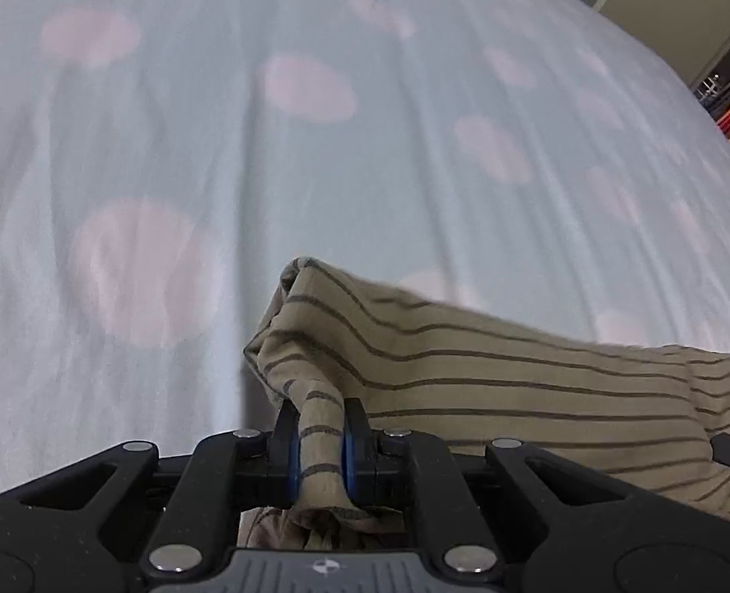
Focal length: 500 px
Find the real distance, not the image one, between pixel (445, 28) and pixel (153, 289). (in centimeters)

Around 42.8 centimeters.

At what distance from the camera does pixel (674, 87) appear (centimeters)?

Estimated at 90.5 centimeters.

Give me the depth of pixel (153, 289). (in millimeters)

Roughly 191 millimeters from the viewpoint.

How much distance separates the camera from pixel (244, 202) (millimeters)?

Around 235 millimeters.

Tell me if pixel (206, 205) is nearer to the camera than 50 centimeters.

Yes.

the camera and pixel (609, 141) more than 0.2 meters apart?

Yes.

